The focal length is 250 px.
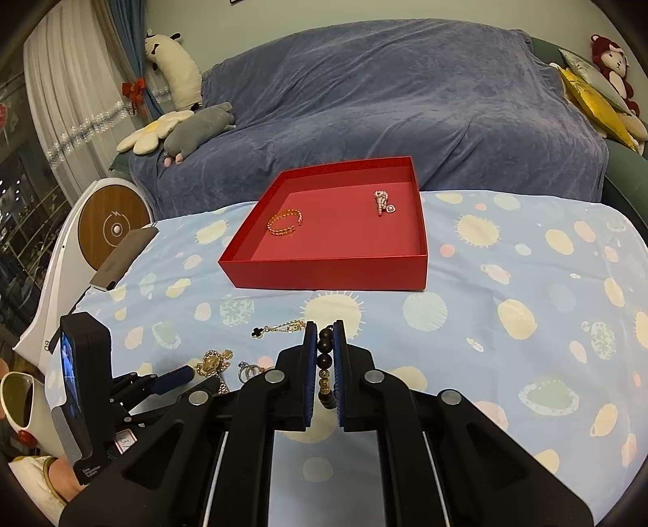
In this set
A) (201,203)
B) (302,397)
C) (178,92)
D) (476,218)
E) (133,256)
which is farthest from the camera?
(178,92)

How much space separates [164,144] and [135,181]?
25.0 cm

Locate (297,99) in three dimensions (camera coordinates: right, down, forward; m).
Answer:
(-0.132, -0.803, 1.027)

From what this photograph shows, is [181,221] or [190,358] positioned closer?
[190,358]

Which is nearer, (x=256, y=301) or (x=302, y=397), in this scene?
(x=302, y=397)

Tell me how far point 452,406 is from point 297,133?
91.7 centimetres

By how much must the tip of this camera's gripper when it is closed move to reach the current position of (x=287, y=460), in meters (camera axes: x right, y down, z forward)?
(-0.031, 0.127, 0.029)

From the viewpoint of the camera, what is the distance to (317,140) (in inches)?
30.37

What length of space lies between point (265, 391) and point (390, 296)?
0.677 feet

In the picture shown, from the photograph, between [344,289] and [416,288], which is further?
[344,289]

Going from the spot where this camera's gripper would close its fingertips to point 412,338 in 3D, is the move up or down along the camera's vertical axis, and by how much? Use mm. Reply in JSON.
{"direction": "down", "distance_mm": 34}

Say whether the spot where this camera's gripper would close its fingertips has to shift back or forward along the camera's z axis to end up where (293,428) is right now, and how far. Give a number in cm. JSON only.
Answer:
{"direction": "back", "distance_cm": 6.4}

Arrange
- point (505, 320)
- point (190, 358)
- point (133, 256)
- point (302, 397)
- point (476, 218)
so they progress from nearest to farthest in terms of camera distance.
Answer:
point (302, 397) → point (505, 320) → point (190, 358) → point (476, 218) → point (133, 256)

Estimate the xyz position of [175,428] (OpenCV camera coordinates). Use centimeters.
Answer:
(-4.1, 4.5, 4.8)

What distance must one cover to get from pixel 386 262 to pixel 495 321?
0.129 meters

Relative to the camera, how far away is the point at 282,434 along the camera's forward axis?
0.176 m

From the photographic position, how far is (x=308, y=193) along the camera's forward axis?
0.452 m

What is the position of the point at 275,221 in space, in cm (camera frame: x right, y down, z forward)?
(-8.1, -6.9, 40.7)

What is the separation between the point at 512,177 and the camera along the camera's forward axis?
2.009 feet

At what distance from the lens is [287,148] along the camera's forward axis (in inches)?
31.87

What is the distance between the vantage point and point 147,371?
24.4 cm

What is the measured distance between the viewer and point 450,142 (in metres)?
0.645

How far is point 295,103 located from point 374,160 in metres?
0.917

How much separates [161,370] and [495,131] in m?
1.003

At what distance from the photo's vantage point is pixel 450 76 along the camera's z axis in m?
0.785

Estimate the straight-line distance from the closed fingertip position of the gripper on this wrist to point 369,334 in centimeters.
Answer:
11.6

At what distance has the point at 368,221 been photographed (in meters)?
0.352
